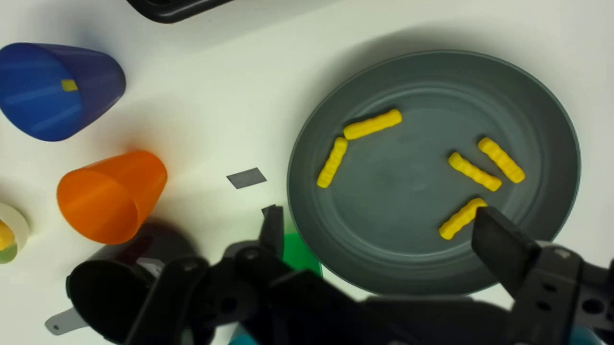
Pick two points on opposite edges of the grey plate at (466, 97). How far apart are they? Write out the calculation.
True span: about 25.0 cm
Opposite edges: (289, 172), (579, 172)
Span in the image = 579 - 289 = 290 px
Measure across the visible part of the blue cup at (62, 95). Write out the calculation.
True span: about 7.6 cm
Opposite edges: (62, 45), (62, 139)
Span in the image = 139 - 45 = 94 px
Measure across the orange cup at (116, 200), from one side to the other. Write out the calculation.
True span: about 7.8 cm
Opposite edges: (103, 160), (129, 240)
Span in the image = sqrt((129 - 103)^2 + (240 - 160)^2) = 84 px
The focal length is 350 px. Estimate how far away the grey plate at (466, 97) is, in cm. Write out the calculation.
Depth = focal length * true span / span in the image = 350 * 25.0 / 290 = 30.2 cm
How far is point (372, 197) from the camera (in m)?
0.36
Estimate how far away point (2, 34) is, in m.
0.35
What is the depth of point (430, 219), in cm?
36.5
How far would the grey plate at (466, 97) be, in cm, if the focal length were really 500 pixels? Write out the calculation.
Depth = focal length * true span / span in the image = 500 * 25.0 / 290 = 43.1 cm
